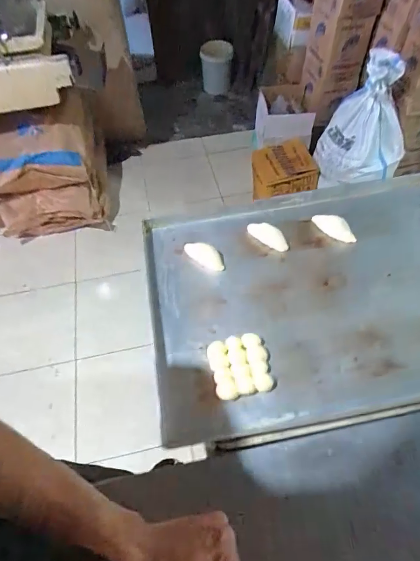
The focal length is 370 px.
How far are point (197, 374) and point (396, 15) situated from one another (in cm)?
177.2

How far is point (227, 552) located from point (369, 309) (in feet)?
1.428

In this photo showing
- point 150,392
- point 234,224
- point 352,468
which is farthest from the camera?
point 150,392

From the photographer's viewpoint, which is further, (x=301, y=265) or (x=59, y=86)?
(x=59, y=86)

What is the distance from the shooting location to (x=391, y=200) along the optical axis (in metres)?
0.778

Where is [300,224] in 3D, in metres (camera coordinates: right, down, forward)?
(0.189, -0.118, 0.773)

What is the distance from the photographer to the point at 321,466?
48.2cm

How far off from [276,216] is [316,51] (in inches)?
61.89

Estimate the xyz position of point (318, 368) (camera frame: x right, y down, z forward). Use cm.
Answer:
(16.8, 13.7, 57.5)

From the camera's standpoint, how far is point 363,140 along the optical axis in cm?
159.0

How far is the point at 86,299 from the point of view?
1835 millimetres

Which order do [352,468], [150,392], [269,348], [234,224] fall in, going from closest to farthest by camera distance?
[352,468]
[269,348]
[234,224]
[150,392]

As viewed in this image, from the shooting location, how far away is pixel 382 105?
1513 mm

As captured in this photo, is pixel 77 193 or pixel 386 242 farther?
pixel 77 193

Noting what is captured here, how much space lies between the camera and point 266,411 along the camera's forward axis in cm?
54.0

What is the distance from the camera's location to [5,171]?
5.631 ft

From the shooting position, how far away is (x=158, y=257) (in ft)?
2.401

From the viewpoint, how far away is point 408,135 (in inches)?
66.18

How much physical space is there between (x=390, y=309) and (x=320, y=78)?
1.555 m

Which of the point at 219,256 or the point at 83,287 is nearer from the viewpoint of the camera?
the point at 219,256

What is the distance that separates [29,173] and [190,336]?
1499 millimetres

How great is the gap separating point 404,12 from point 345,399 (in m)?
1.712

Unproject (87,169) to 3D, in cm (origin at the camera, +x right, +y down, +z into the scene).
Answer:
(-58.7, -53.0, 176.1)
